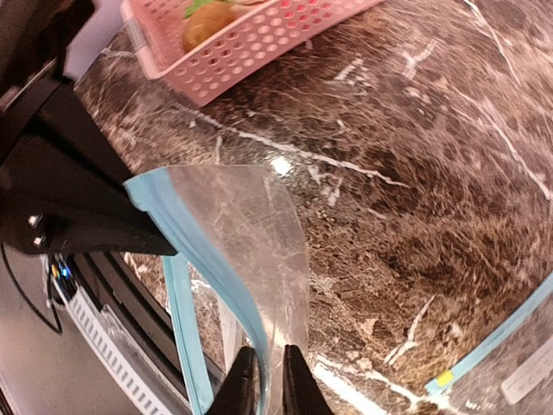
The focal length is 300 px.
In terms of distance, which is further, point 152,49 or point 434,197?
point 152,49

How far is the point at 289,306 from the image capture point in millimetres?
245

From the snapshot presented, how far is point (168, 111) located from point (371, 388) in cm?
36.8

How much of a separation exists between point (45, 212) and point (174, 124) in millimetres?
276

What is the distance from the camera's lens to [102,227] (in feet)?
0.320

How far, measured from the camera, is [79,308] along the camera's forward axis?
31.9 centimetres

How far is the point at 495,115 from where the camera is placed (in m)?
0.225

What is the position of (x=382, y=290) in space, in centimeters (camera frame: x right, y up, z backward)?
(9.6, -7.0, -23.0)

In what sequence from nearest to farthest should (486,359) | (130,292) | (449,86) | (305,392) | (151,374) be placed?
1. (305,392)
2. (486,359)
3. (449,86)
4. (151,374)
5. (130,292)

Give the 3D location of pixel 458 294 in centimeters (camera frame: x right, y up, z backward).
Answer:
(16.2, -7.3, -20.9)

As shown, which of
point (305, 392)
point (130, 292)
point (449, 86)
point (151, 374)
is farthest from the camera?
point (130, 292)

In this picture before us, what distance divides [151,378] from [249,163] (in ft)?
0.837

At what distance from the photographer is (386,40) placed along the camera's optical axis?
0.899 ft

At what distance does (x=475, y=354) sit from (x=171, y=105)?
1.368ft

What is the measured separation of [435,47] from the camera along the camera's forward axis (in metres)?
0.256

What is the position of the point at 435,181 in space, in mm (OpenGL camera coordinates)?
(149, 23, -234)

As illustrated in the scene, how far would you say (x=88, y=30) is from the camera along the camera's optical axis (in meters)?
0.421

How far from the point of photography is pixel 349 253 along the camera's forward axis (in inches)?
9.65

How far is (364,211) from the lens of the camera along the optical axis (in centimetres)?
24.9

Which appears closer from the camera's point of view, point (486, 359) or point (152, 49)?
point (486, 359)

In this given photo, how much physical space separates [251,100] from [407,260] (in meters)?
0.222

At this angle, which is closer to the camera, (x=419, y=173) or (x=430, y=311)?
(x=430, y=311)

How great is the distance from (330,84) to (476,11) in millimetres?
229
